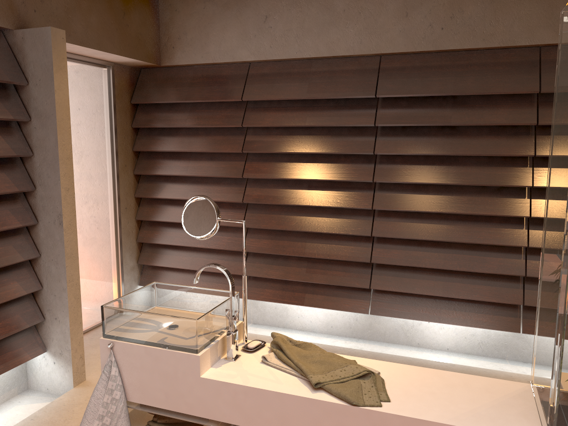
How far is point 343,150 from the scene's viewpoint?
3.41 metres

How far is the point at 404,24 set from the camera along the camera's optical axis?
323 cm

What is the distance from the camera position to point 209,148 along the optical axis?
3.76m

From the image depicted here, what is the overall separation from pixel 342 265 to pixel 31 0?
2554 millimetres

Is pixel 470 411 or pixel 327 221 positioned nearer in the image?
pixel 470 411

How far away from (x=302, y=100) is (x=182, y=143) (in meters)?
1.02

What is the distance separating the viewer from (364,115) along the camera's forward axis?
132 inches

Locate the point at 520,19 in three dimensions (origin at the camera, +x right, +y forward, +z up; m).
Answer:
(1.44, 2.99, 1.18)

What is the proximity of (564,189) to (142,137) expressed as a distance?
11.1 ft

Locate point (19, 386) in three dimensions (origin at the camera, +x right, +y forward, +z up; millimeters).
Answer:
(-1565, 2913, -1030)

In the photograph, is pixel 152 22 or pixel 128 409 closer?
pixel 128 409

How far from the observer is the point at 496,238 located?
10.3ft

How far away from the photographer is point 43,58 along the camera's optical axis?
2594 mm

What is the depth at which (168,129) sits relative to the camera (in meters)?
3.97

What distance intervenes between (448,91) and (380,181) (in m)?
0.71

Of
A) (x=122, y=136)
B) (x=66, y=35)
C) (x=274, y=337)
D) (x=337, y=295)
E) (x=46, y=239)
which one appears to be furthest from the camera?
(x=122, y=136)

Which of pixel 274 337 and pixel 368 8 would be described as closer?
pixel 274 337

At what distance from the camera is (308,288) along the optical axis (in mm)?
3704

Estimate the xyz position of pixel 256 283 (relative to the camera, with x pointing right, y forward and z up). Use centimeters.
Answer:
(-21, 385, -55)

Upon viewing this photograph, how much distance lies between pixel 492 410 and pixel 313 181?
2.30 m

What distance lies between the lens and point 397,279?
343 cm

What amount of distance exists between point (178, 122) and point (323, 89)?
3.89 feet

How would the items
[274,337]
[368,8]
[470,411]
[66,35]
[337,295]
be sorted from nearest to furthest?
[470,411] → [274,337] → [66,35] → [368,8] → [337,295]
